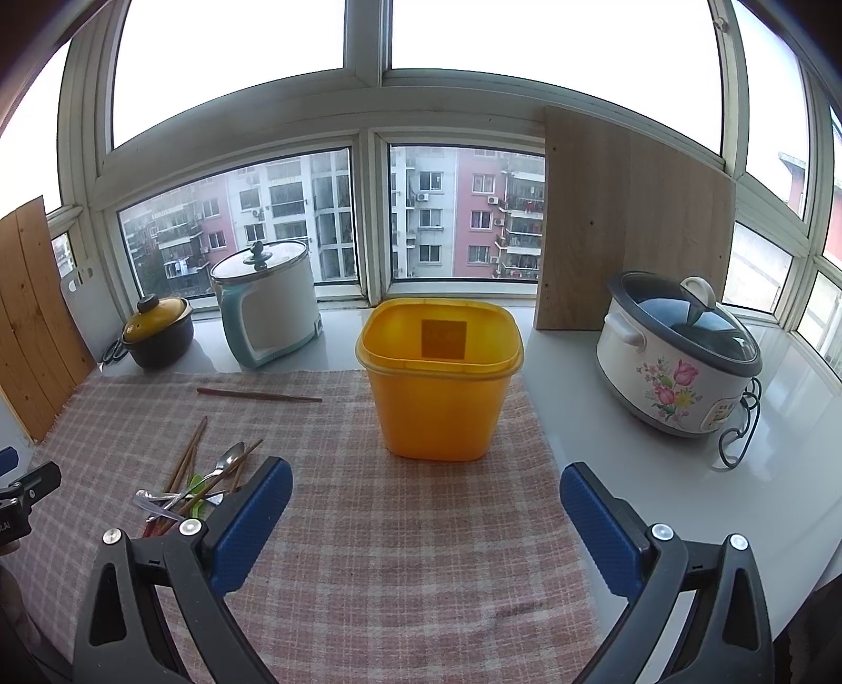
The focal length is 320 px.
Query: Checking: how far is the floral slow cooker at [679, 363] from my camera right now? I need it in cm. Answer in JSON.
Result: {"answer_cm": 28.9}
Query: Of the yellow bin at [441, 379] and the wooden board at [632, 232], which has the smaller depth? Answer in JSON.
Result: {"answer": "yellow bin"}
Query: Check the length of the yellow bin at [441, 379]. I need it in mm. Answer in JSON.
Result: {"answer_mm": 171}
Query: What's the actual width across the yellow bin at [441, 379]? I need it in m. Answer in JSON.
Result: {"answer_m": 0.119}
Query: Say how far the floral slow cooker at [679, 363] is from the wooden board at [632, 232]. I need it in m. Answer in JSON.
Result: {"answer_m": 0.325}
